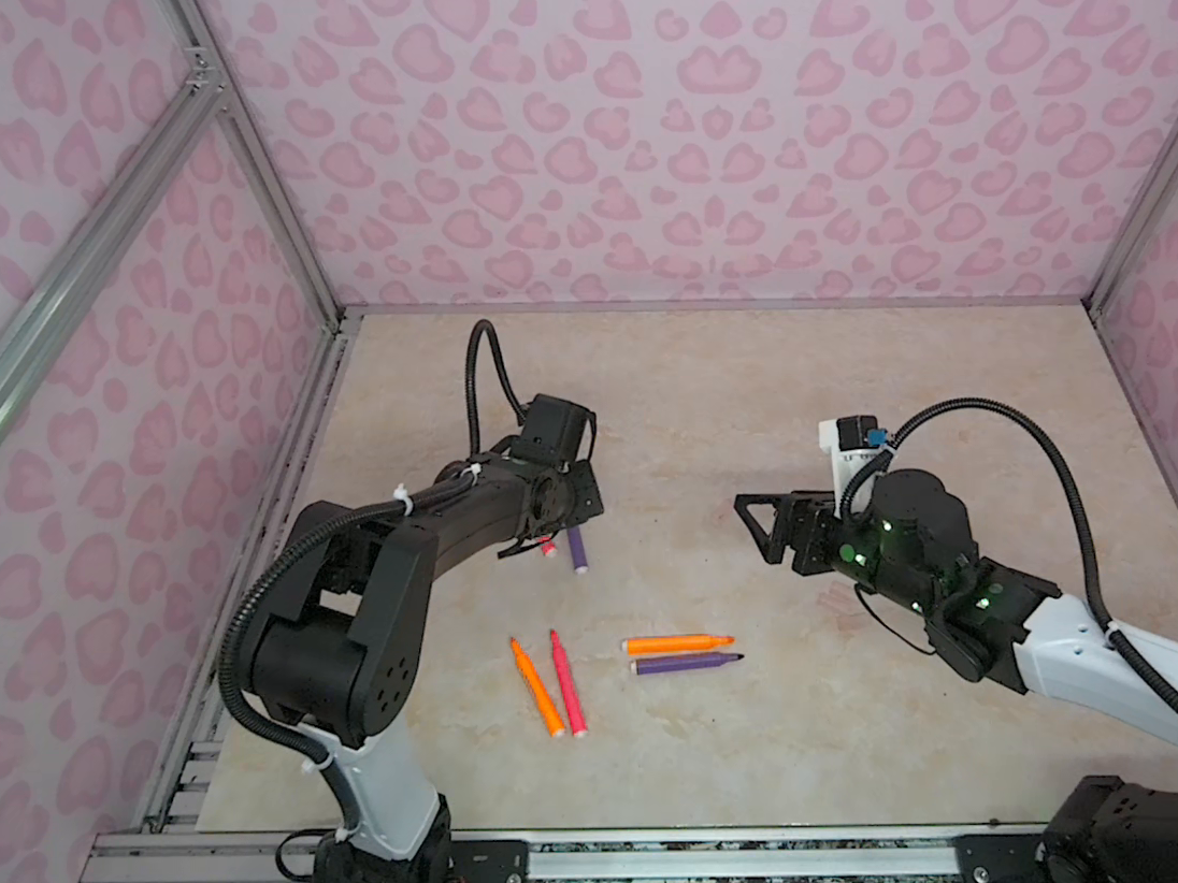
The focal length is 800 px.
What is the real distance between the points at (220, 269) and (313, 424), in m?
0.24
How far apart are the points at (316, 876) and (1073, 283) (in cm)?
122.1
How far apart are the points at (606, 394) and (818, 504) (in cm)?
48.3
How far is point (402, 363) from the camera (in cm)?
118.7
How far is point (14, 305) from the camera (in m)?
0.69
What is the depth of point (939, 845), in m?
0.78
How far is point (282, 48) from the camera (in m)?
0.95
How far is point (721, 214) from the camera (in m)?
1.15
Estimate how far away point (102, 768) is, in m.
0.80
